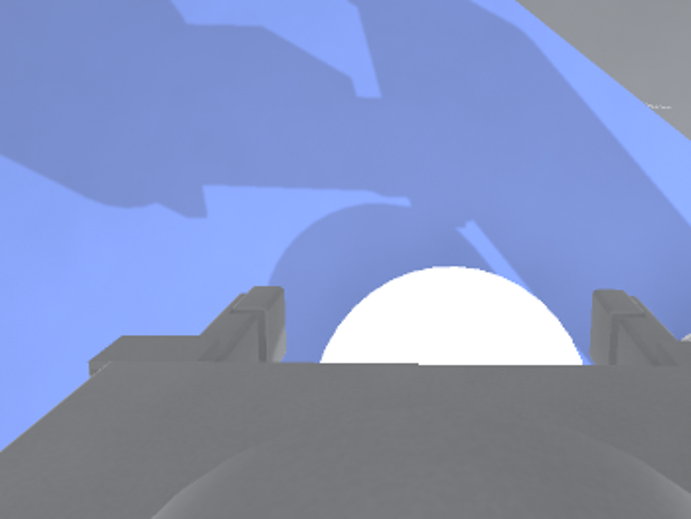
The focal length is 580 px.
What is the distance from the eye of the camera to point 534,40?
0.243 m

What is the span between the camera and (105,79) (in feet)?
0.909

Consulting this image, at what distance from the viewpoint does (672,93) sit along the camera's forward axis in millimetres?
225

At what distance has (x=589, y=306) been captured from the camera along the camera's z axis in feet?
0.688

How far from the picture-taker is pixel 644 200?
0.216 meters

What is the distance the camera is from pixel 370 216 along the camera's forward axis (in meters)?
0.236

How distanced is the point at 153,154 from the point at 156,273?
53mm

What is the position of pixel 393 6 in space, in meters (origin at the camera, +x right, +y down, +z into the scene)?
(0.022, -0.118, 0.261)

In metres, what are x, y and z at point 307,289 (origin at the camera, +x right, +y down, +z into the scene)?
(-0.014, 0.011, 0.233)

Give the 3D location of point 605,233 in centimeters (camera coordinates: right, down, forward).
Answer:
(10.1, -0.9, 21.5)

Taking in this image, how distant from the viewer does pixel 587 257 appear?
0.703ft

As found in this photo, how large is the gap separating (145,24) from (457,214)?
0.575 ft

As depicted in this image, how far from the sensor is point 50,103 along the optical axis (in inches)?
10.97

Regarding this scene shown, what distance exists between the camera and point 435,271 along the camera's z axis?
0.191m
